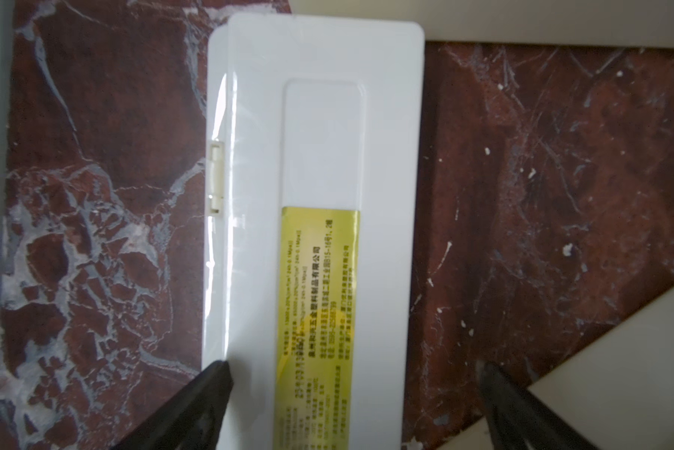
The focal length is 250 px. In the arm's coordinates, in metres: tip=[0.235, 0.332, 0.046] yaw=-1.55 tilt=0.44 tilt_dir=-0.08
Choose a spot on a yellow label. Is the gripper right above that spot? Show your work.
Yellow label: pixel (318, 247)
Going straight down, the gripper lands at: (352, 365)
Error right in the picture ≈ -0.013 m
Error up in the picture ≈ 0.043 m
Picture right, in the arm's axes = (cos(yaw), sin(yaw)) = (cos(-1.55), sin(-1.55)) = (0.021, -1.000)
Picture up, in the arm's axes = (-sin(yaw), cos(yaw)) = (1.000, 0.021)
Move = error right × picture right + error up × picture up = -0.013 × (0.021, -1.000) + 0.043 × (1.000, 0.021) = (0.043, 0.014) m
Goal = tip + move = (0.235, 0.332) + (0.043, 0.014) = (0.278, 0.346) m
Distance to move = √(0.043² + 0.014²) = 0.045 m
Lined up (within 0.02 m)? 0.045 ≥ 0.02, so no
